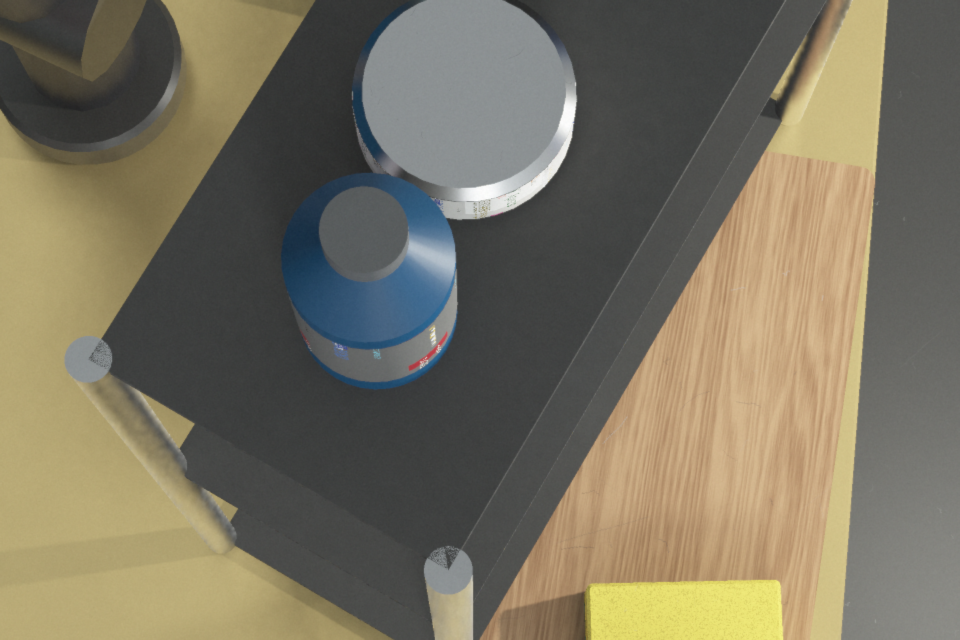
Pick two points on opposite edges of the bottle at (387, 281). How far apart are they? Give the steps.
Real size ~ 6.0 cm
Edge pixels: (284, 281), (456, 281)
Apparent size = 456 - 284 = 172 px
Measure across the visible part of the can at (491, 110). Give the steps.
Real size ~ 8.3 cm
Edge pixels: (353, 110), (574, 110)
Apparent size = 574 - 353 = 221 px
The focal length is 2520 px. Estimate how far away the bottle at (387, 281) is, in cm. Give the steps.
Distance from the camera = focal length * real size / apparent size = 2520 * 6.0 / 172 = 87.9 cm
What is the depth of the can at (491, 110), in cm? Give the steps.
Distance from the camera = focal length * real size / apparent size = 2520 * 8.3 / 221 = 94.6 cm
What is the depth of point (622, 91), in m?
0.988
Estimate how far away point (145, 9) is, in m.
1.510
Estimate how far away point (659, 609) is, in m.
1.432
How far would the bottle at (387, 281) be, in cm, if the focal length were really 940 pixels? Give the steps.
Distance from the camera = focal length * real size / apparent size = 940 * 6.0 / 172 = 32.8 cm
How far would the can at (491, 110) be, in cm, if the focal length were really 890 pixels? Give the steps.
Distance from the camera = focal length * real size / apparent size = 890 * 8.3 / 221 = 33.4 cm
